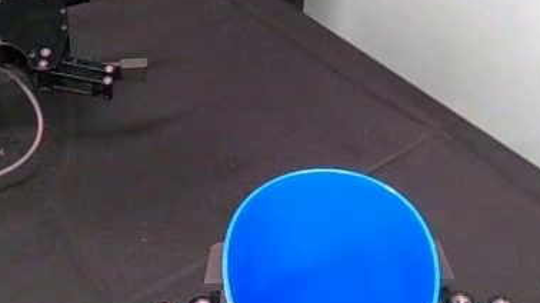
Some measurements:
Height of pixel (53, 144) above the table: 0.0 cm.
